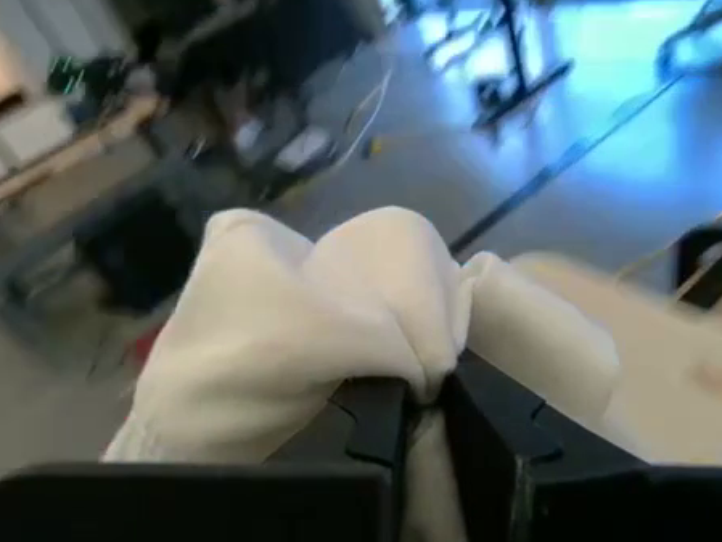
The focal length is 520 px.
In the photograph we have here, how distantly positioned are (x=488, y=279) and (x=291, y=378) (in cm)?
4.8

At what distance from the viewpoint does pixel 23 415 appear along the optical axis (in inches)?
86.86

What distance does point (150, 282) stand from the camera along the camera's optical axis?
244.3cm

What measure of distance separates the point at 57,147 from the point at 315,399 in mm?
2523

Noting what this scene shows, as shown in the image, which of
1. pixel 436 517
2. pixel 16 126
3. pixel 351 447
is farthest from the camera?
pixel 16 126

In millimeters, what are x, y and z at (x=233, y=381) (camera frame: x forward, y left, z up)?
(96, 24, -21)

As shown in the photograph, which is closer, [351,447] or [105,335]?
[351,447]

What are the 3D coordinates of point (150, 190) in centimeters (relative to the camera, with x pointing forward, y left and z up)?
(237.8, 96.7, 36.8)

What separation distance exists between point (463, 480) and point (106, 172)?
2741 mm

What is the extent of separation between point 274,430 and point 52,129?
250.6cm

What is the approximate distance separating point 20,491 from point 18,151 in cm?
255.6

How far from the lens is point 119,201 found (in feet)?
7.780

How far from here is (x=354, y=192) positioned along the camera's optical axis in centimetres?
271.8

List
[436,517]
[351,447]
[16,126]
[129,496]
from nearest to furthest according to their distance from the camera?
[129,496] → [351,447] → [436,517] → [16,126]

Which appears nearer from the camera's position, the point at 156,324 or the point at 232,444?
the point at 232,444

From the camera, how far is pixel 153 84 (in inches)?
94.72

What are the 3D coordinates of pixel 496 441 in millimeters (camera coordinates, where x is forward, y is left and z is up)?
(64, -17, -21)

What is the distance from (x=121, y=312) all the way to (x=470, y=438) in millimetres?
2751

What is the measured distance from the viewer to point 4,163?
2.106m

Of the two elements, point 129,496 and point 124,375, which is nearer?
point 129,496

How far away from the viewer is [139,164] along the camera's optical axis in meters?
2.544

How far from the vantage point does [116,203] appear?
236.4 centimetres

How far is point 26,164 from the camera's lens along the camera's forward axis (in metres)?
2.154
